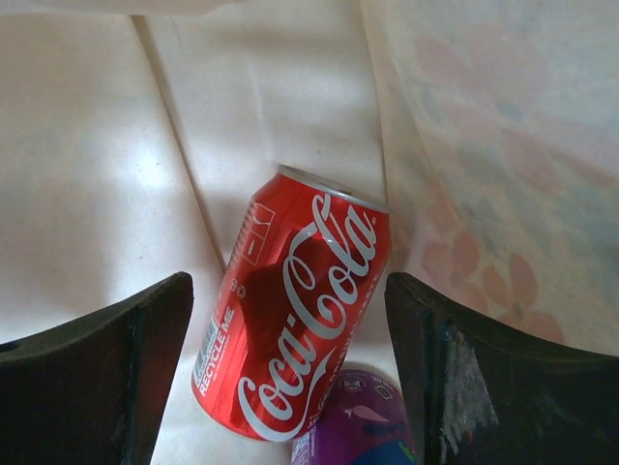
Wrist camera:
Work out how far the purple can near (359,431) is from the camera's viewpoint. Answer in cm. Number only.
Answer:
16.8
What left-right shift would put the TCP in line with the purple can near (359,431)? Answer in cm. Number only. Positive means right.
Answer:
+2.9
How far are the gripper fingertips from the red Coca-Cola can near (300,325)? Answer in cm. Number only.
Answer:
1.8
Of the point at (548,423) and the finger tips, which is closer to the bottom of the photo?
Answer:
the point at (548,423)
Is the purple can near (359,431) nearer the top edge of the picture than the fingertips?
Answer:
no
